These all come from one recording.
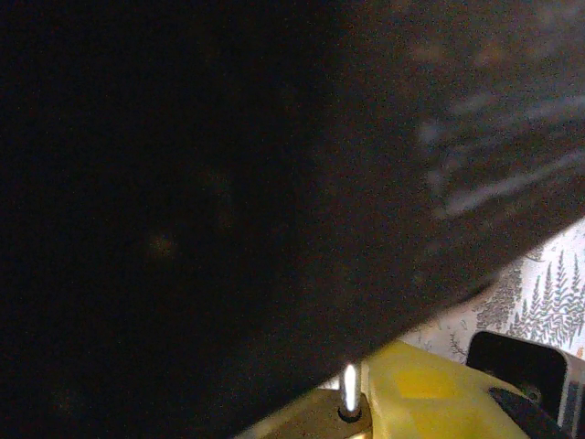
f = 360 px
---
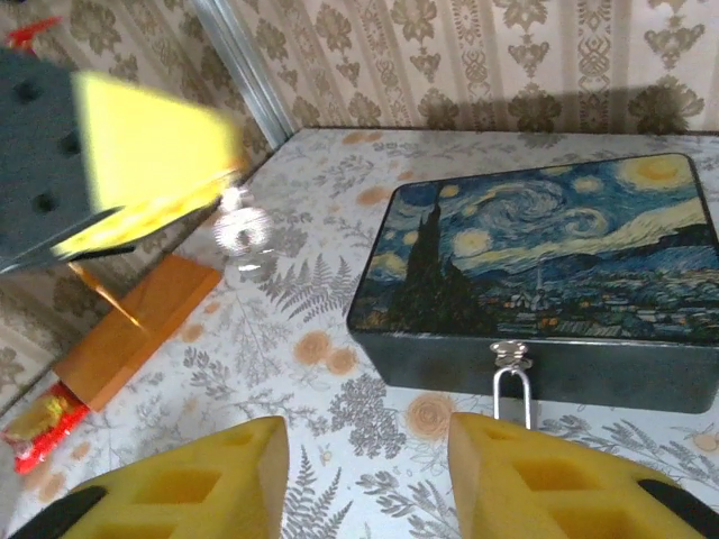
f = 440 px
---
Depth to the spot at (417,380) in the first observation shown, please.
The camera is separated from the spot at (417,380) in the first observation shown by 7.2 centimeters.
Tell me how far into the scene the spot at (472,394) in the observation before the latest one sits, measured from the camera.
The spot at (472,394) in the observation before the latest one appears at a camera distance of 6.1 centimeters.
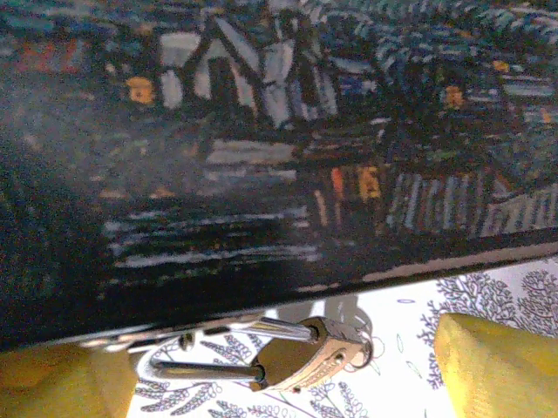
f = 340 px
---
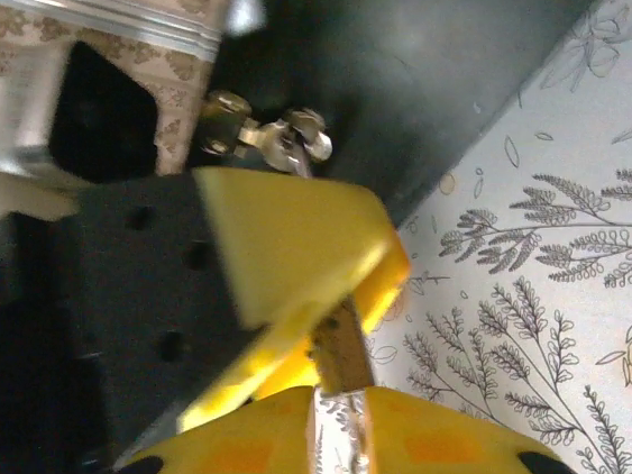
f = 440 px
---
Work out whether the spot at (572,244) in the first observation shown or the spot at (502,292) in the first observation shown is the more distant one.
Of the spot at (572,244) in the first observation shown and the spot at (502,292) in the first observation shown, the one with the larger depth is the spot at (572,244) in the first observation shown.
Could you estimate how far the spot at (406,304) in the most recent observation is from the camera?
Measured from the camera, the spot at (406,304) in the most recent observation is 21.1 centimeters away.
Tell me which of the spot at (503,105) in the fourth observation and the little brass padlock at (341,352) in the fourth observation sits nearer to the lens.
When the spot at (503,105) in the fourth observation and the little brass padlock at (341,352) in the fourth observation are compared by distance to the camera, the closer is the little brass padlock at (341,352) in the fourth observation.
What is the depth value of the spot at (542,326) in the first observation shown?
From where the picture was taken, the spot at (542,326) in the first observation shown is about 27.0 centimeters away.
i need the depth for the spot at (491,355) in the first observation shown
Along the camera's viewing axis, the spot at (491,355) in the first observation shown is 16.4 centimeters out.
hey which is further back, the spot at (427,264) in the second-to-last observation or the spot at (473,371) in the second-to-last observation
Measured from the camera, the farther of the spot at (427,264) in the second-to-last observation and the spot at (473,371) in the second-to-last observation is the spot at (473,371) in the second-to-last observation.
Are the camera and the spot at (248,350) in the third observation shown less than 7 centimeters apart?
No.
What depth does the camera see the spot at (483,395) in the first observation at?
Seen from the camera, the spot at (483,395) in the first observation lies at a depth of 6.0 centimeters.
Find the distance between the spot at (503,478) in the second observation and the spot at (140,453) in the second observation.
Measured in 3D, the distance from the spot at (503,478) in the second observation to the spot at (140,453) in the second observation is 46.9 centimeters.
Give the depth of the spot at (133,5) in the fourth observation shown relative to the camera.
The camera's distance to the spot at (133,5) in the fourth observation shown comes out to 72.0 centimeters.
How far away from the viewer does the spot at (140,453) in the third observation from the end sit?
Measured from the camera, the spot at (140,453) in the third observation from the end is 43.5 centimeters away.
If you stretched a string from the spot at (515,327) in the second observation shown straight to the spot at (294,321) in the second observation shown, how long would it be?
Going straight from the spot at (515,327) in the second observation shown to the spot at (294,321) in the second observation shown covers 26.6 centimeters.
